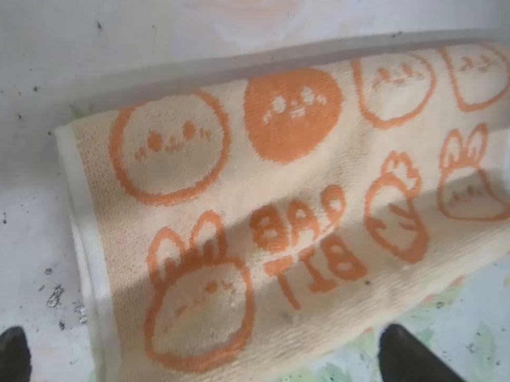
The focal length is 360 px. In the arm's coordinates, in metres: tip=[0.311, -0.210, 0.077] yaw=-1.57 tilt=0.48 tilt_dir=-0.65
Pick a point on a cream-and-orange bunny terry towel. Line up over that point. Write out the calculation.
Cream-and-orange bunny terry towel: pixel (280, 205)
Where the gripper would land: (161, 263)
Error right in the picture ≈ 0.059 m
Error up in the picture ≈ 0.017 m
Picture right, in the arm's axes = (cos(yaw), sin(yaw)) = (cos(-1.57), sin(-1.57)) = (0.001, -1.000)
Picture up, in the arm's axes = (-sin(yaw), cos(yaw)) = (1.000, 0.001)
Move = error right × picture right + error up × picture up = 0.059 × (0.001, -1.000) + 0.017 × (1.000, 0.001) = (0.017, -0.059) m
Target = tip + move = (0.311, -0.210) + (0.017, -0.059) = (0.328, -0.269) m
Distance to move = √(0.017² + (-0.059)²) = 0.061 m
Already lined up (within 0.02 m)? 0.061 ≥ 0.02, so no
